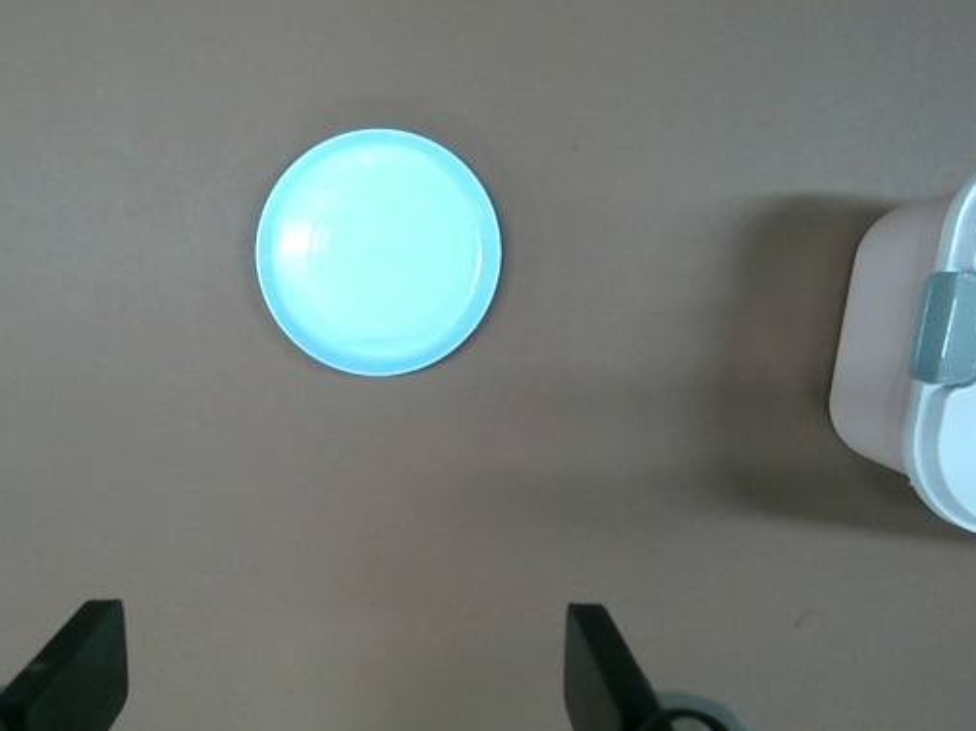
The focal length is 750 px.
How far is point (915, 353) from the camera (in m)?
0.442
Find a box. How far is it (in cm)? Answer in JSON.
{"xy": [949, 355], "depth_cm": 42.9}
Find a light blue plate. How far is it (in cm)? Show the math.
Position in the image: (379, 251)
Edges: (379, 130), (379, 377)
Apparent size = 377 - 130 = 247 px
Physical size: about 18.7 cm
Depth = focal length * physical size / apparent size = 750 * 18.7 / 247 = 56.8 cm
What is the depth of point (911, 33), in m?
0.564
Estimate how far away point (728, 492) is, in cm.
59.8
